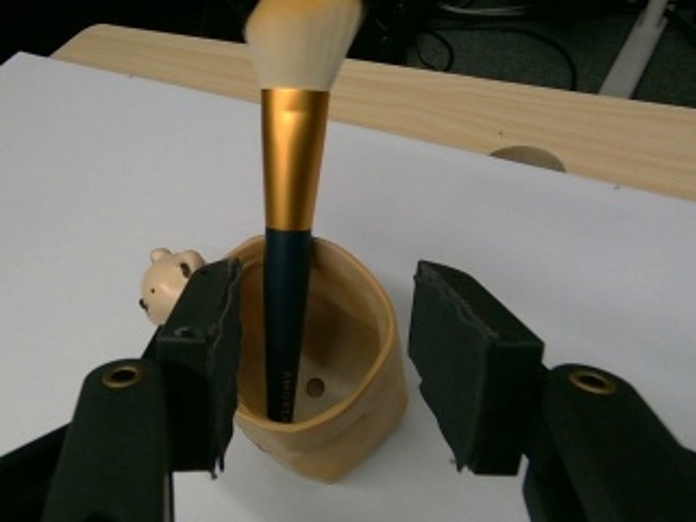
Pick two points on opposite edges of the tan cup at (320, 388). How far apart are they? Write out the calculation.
True span ≈ 9.2 cm
Endpoints: (314, 254), (325, 482)
Span in the image = √((325 − 314)² + (482 − 254)²) = 228 px
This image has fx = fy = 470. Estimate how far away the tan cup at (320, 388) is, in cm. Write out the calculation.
Distance from the camera = focal length × true span ÷ span in the image = 470 × 9.2 ÷ 228 = 19.0 cm
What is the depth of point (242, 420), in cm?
14.9
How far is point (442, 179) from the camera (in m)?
0.279
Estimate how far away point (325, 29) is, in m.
0.136
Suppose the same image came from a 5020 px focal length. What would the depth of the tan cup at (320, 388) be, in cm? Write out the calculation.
Distance from the camera = focal length × true span ÷ span in the image = 5020 × 9.2 ÷ 228 = 202.6 cm
